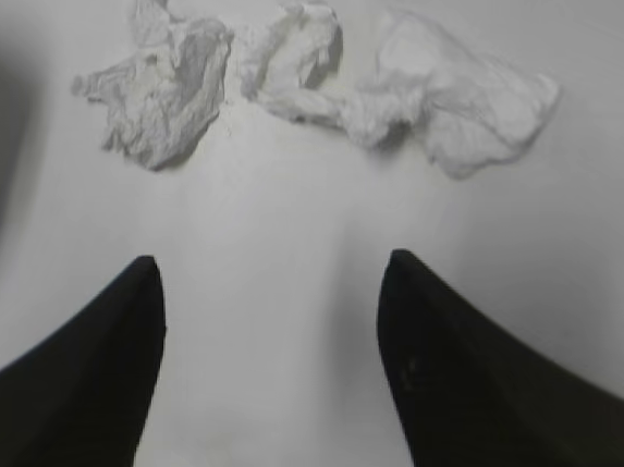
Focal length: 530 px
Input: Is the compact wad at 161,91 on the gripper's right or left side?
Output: Looks like left.
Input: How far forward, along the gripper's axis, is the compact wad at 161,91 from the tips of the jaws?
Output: The compact wad at 161,91: 159 millimeters.
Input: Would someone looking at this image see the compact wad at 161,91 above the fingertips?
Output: Yes.
